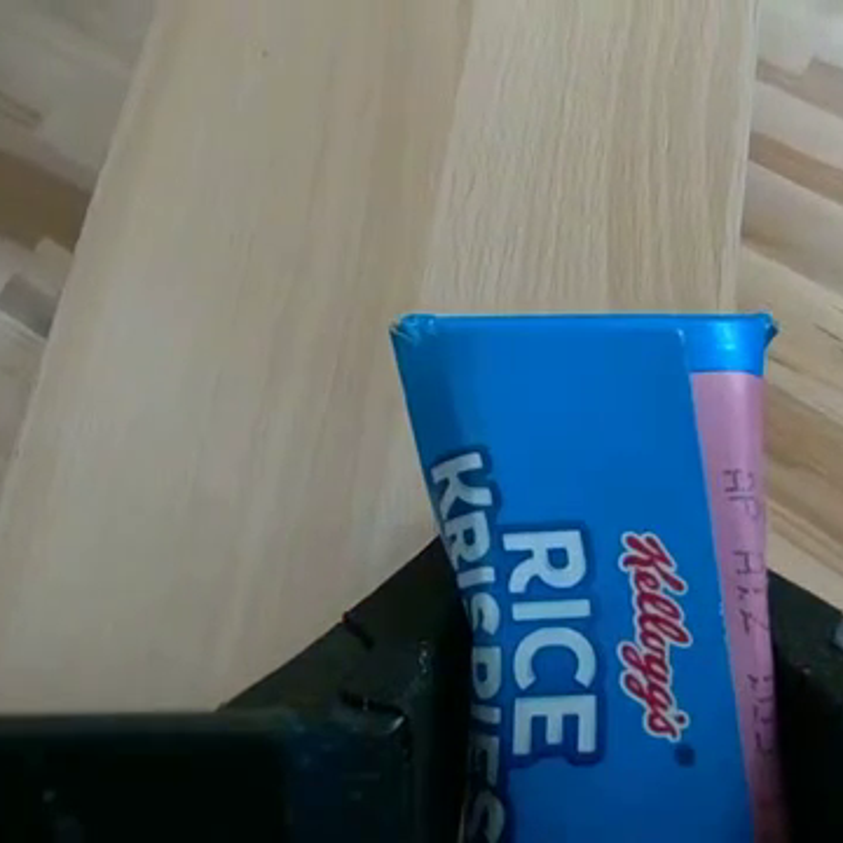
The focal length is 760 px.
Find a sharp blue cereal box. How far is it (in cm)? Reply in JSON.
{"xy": [581, 413], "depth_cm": 7.3}
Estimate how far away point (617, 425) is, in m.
0.073
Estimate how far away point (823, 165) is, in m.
0.383
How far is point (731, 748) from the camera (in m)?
0.065
